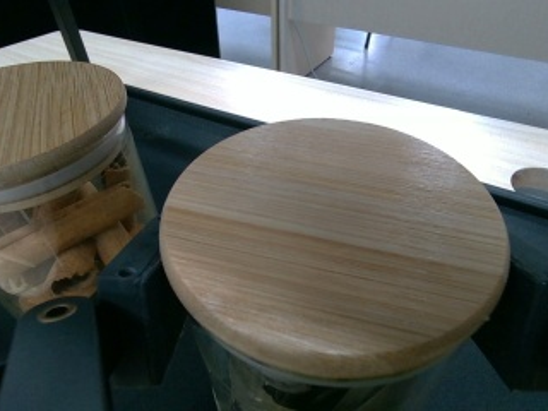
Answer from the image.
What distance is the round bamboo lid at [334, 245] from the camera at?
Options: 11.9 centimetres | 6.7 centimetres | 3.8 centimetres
6.7 centimetres
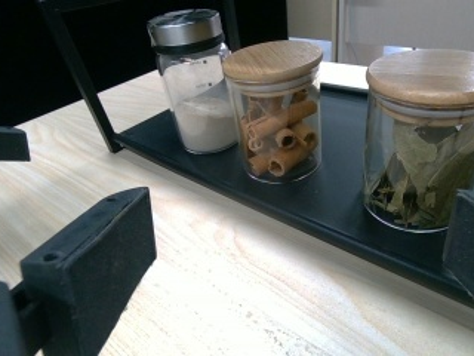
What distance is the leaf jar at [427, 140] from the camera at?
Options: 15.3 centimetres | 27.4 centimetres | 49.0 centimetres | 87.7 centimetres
15.3 centimetres
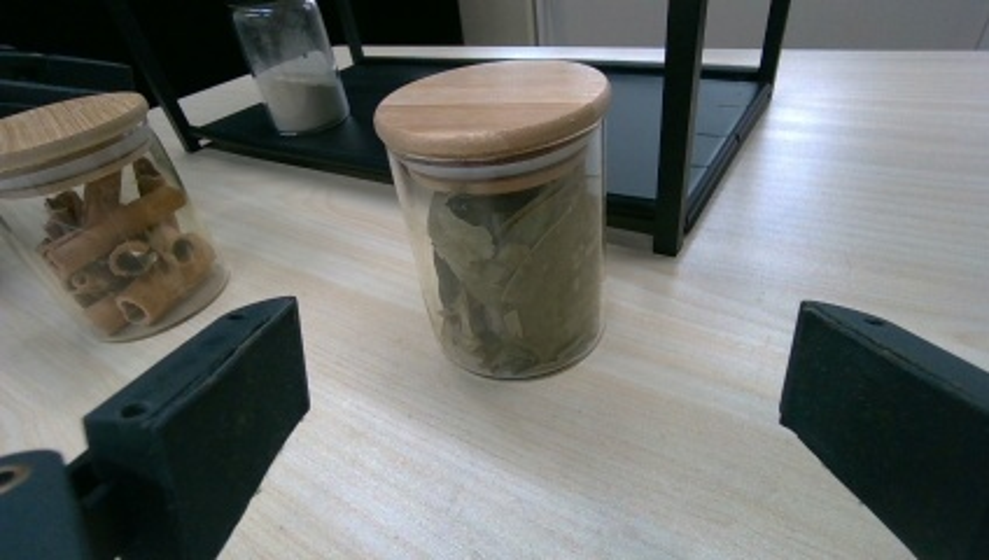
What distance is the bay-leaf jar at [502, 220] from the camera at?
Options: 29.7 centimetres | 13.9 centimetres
13.9 centimetres
